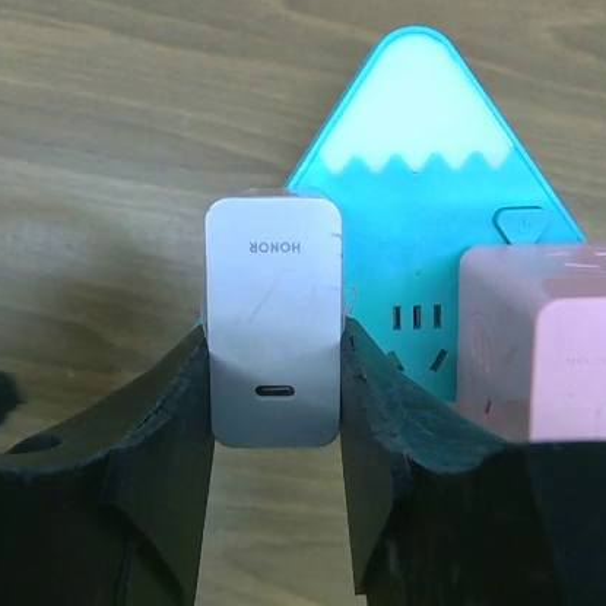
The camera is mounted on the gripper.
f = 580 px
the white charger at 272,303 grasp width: 1 inch
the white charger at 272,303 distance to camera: 5 inches
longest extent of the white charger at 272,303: 2 inches
